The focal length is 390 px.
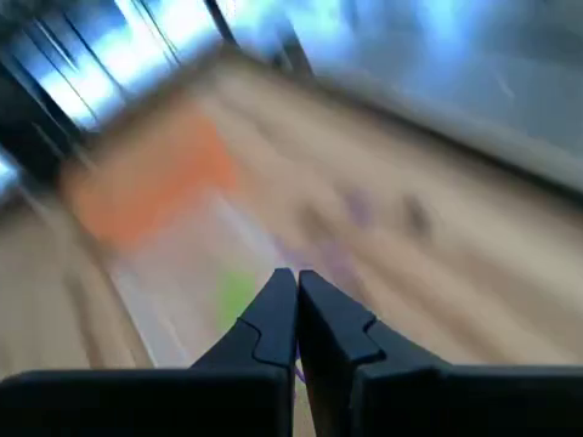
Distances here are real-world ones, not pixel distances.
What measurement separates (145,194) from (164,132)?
0.13 meters

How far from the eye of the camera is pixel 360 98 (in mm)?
493

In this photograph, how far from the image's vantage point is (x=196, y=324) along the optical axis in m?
0.37

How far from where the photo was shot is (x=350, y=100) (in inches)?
19.82

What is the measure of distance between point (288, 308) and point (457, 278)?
0.28 m

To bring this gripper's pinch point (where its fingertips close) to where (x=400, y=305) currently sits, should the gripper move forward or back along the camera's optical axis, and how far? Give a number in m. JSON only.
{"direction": "forward", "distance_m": 0.213}

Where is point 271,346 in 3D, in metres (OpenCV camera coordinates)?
(-0.003, 0.021, 0.064)

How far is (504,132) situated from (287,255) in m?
0.24

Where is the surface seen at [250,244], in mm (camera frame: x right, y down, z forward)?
(-43, 27, 412)

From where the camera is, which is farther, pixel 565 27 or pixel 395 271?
pixel 565 27

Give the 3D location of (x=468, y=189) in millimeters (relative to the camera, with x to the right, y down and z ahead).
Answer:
(159, -26, 369)

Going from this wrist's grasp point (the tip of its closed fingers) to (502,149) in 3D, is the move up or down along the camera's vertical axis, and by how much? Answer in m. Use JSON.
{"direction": "up", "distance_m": 0.081}

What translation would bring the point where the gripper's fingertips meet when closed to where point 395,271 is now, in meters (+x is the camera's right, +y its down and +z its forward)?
(0.085, 0.026, 0.233)

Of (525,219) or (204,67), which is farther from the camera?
(204,67)

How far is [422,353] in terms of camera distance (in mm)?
65

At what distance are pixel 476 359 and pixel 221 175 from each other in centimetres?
34.2

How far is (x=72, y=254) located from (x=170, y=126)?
243 millimetres

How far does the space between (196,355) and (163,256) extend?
13.5cm

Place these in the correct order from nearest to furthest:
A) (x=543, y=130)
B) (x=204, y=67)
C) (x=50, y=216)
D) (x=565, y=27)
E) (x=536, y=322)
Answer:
(x=536, y=322), (x=543, y=130), (x=565, y=27), (x=50, y=216), (x=204, y=67)

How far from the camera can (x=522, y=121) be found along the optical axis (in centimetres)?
41.2

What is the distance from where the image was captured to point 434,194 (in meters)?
0.38

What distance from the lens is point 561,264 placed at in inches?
11.96

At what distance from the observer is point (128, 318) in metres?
0.41

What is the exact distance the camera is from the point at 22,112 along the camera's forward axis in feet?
1.81

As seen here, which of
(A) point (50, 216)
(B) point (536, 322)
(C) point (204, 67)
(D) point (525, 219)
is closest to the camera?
(B) point (536, 322)

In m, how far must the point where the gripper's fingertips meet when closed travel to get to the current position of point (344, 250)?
0.27

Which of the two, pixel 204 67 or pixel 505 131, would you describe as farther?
pixel 204 67
